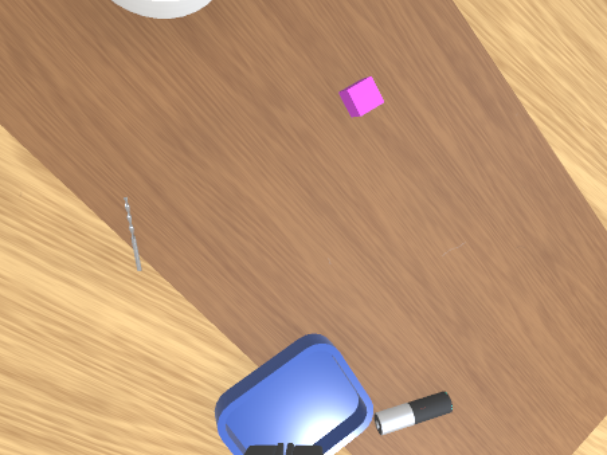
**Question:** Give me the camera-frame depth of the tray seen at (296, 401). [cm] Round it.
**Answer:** 43 centimeters

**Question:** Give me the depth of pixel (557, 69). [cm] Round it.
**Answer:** 45 centimeters

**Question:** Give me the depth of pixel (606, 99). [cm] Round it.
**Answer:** 47 centimeters

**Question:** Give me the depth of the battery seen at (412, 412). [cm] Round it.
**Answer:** 45 centimeters

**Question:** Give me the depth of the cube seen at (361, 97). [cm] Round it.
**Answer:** 39 centimeters

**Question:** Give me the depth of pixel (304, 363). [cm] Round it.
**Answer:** 43 centimeters

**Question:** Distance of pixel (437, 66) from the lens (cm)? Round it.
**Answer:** 42 centimeters

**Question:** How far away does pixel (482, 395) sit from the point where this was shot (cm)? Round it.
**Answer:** 48 centimeters

